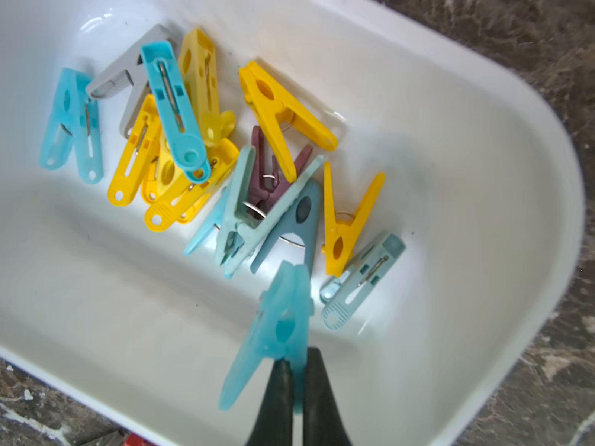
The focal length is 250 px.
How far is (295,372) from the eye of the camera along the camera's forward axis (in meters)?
0.081

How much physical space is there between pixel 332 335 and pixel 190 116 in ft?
0.440

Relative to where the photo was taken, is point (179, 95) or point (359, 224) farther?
point (359, 224)

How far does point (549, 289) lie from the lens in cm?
7.2

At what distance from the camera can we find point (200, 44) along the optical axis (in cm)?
11.7

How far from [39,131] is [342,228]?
178 millimetres

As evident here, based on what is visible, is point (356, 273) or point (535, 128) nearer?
point (535, 128)

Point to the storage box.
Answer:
(482, 185)

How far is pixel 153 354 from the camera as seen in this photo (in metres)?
0.129

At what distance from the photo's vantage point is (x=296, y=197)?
4.90 inches

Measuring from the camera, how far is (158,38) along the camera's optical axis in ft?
0.394

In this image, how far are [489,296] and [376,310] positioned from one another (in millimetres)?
68

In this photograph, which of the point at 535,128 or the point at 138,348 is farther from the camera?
the point at 138,348

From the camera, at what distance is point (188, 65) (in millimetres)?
119

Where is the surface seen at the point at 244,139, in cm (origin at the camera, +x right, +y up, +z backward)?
(-2.9, 4.2, -13.6)

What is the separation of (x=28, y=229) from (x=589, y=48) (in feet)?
0.987

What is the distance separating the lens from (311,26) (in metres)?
0.076

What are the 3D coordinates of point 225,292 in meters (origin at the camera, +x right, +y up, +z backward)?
(-0.045, -0.041, -0.158)
